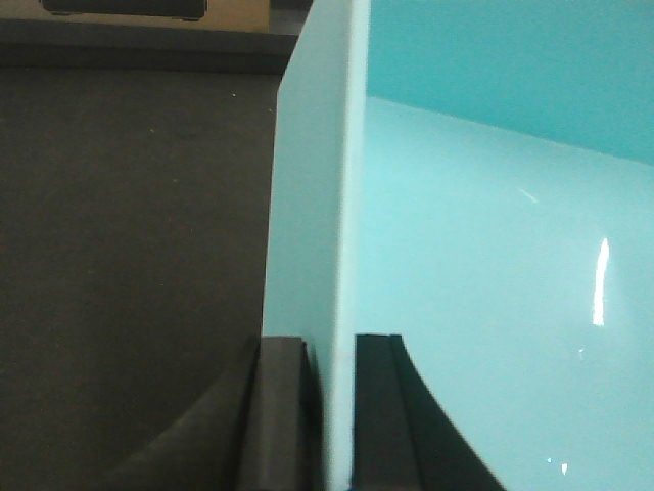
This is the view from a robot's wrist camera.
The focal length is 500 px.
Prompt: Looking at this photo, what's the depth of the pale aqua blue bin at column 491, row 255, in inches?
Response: 9.1

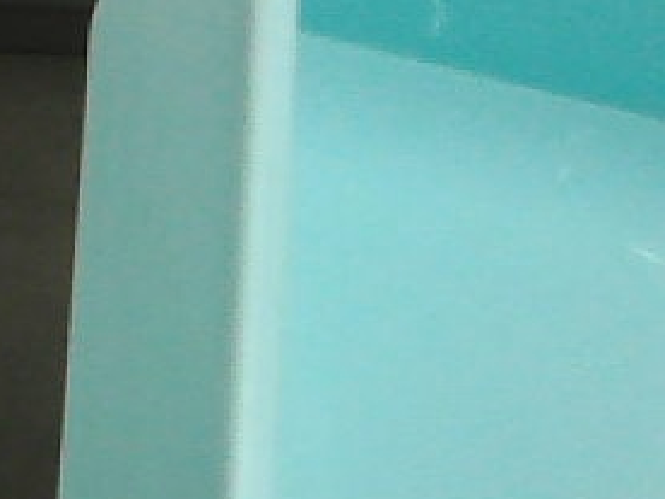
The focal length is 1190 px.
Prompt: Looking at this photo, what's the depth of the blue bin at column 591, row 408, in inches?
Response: 9.5

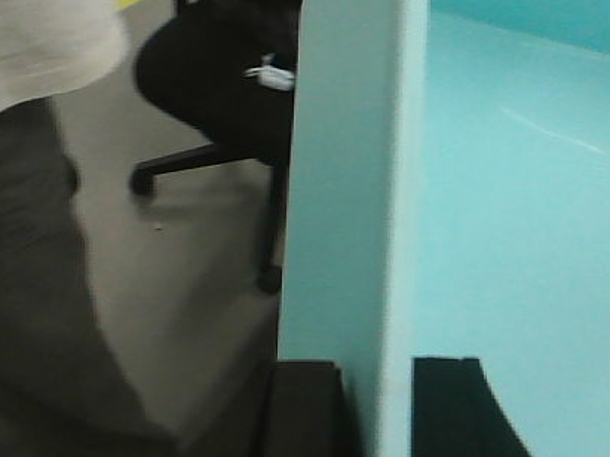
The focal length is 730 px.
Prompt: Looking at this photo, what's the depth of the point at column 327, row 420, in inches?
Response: 3.9

